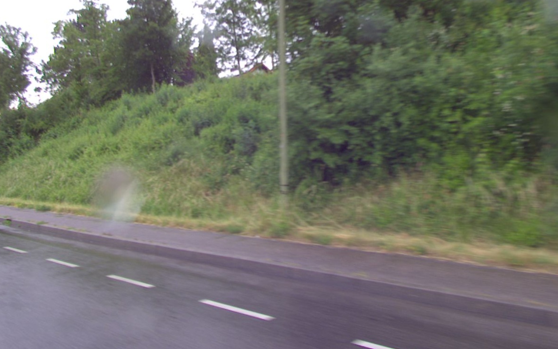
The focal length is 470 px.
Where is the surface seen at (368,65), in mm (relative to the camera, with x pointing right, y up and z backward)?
(2119, 2528, -11295)

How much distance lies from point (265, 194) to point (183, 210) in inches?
91.7

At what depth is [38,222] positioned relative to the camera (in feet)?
38.6

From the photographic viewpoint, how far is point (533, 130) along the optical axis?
845 centimetres

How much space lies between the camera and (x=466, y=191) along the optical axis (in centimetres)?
866

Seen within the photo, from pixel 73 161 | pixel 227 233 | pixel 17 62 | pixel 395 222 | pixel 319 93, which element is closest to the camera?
pixel 395 222

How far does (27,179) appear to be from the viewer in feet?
69.0

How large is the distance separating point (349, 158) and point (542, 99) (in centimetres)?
378

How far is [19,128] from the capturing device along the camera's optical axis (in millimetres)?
30097

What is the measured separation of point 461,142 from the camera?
30.2 feet

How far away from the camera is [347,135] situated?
10.2m

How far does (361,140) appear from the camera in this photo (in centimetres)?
1009

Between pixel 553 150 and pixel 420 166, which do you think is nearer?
pixel 553 150

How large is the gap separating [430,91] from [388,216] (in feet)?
8.96

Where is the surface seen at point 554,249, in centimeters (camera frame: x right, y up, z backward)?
(396, -104, -706)

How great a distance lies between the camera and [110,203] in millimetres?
14430

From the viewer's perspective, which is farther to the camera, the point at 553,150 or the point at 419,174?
the point at 419,174

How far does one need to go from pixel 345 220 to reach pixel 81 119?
82.0 ft

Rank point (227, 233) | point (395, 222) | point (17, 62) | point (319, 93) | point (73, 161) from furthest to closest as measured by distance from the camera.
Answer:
point (17, 62)
point (73, 161)
point (319, 93)
point (227, 233)
point (395, 222)

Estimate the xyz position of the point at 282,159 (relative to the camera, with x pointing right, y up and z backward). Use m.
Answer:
(0.08, 0.36, -11.20)

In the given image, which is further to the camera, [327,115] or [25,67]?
[25,67]

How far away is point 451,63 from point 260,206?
520cm

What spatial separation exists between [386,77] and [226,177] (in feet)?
19.1
